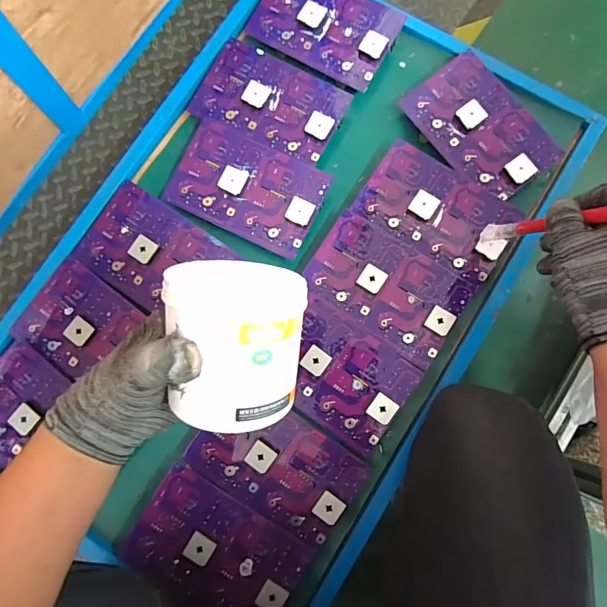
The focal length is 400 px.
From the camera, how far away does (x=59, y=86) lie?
0.43 metres

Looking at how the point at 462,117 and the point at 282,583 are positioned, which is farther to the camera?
the point at 462,117

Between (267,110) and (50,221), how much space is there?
1.763 feet

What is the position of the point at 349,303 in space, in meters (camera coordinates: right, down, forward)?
(0.061, 0.001, 0.516)

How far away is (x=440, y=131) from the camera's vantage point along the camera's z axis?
0.56m

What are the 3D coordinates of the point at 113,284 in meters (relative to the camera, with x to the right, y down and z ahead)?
(-0.247, -0.023, 0.543)

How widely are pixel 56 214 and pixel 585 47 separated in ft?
3.75

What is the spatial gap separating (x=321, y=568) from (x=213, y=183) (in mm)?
510

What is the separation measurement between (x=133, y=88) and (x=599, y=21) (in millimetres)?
999

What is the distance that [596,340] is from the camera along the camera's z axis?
30.4 centimetres

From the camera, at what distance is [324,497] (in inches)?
18.21

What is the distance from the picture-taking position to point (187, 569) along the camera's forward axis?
0.47 meters

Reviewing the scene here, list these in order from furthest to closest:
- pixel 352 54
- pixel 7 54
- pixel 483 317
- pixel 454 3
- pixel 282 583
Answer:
pixel 454 3 > pixel 352 54 > pixel 483 317 > pixel 282 583 > pixel 7 54

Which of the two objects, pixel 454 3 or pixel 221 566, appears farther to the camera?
pixel 454 3

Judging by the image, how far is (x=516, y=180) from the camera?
0.52 meters

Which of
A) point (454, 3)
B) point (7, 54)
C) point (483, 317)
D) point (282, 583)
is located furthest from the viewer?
point (454, 3)

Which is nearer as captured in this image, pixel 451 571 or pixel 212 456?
pixel 451 571

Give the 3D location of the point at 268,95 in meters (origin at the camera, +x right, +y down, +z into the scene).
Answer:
(-0.046, -0.287, 0.577)

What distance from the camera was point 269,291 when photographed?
28.1 centimetres

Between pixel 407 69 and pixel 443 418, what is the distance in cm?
49.8

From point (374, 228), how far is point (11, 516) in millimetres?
453

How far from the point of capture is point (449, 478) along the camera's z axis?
41.5 centimetres

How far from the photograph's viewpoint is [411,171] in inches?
21.39
